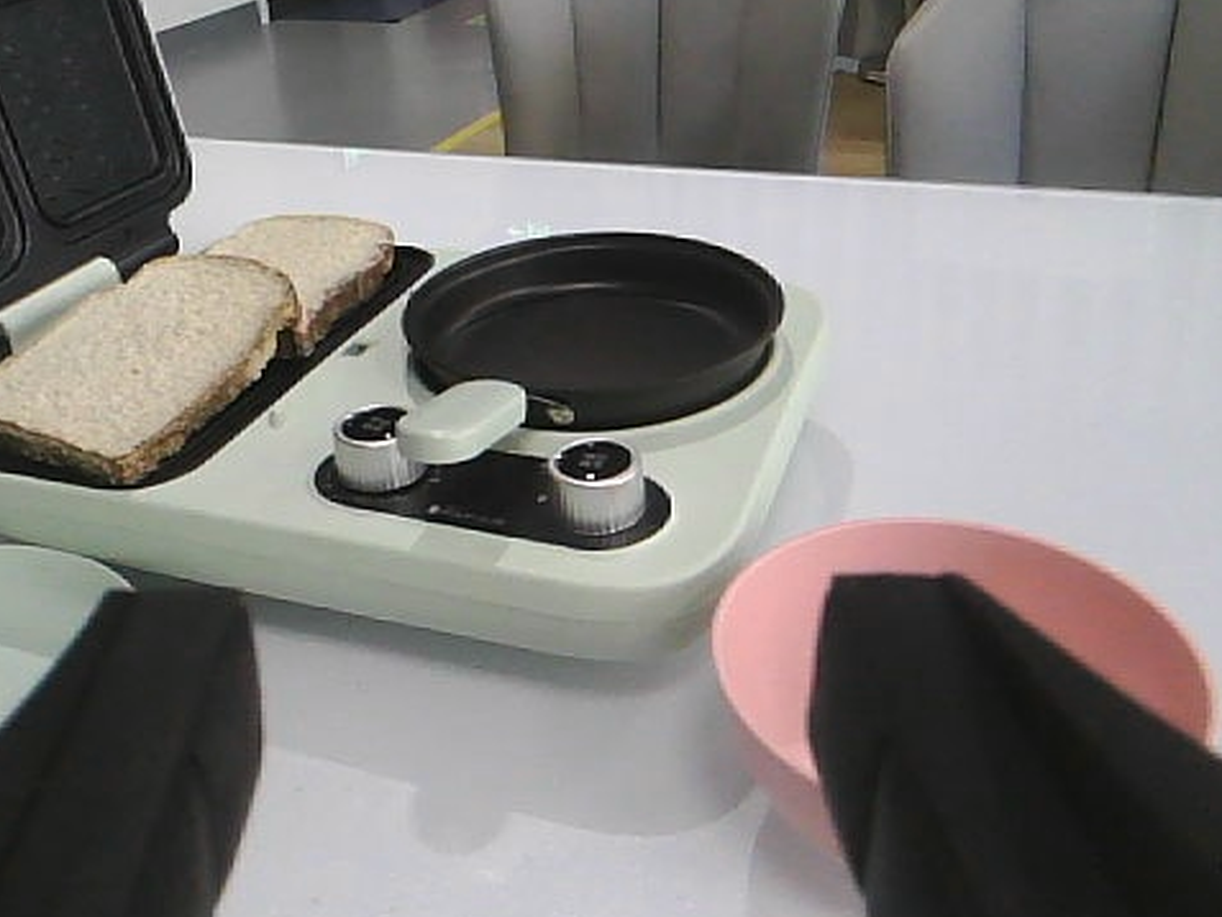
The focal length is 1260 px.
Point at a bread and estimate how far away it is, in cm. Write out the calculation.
Position in the image: (149, 354)
Opposite edges: (22, 452), (275, 272)
Size in pixels = sqrt((275 - 22)^2 + (452 - 272)^2) = 310 px
Actual size ≈ 13.3 cm
Depth = focal length * actual size / size in pixels = 1260 * 13.3 / 310 = 54.1 cm
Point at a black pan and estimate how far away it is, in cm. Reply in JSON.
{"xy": [623, 329], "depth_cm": 56.9}
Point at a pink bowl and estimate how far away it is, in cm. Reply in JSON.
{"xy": [1107, 623], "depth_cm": 38.0}
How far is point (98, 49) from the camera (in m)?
0.663
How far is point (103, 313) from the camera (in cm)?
56.5
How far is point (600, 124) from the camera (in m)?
1.859
